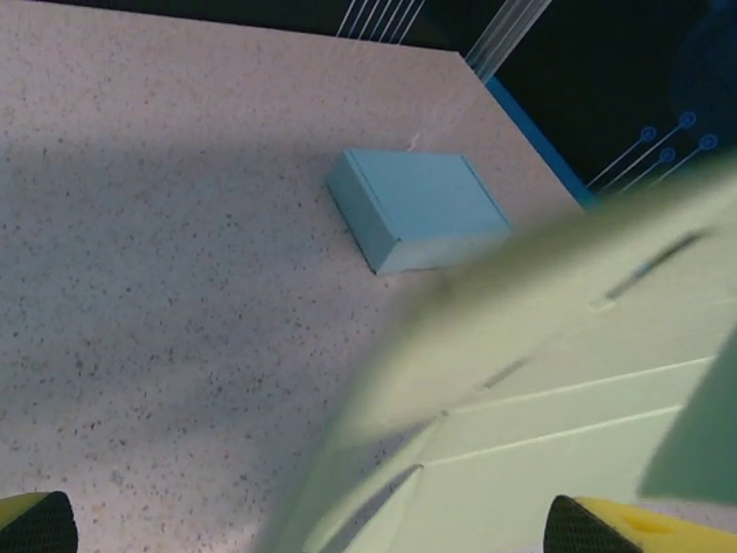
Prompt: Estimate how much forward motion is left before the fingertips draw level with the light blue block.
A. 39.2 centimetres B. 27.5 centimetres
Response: A

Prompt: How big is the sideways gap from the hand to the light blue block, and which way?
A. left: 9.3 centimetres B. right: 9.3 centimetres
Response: B

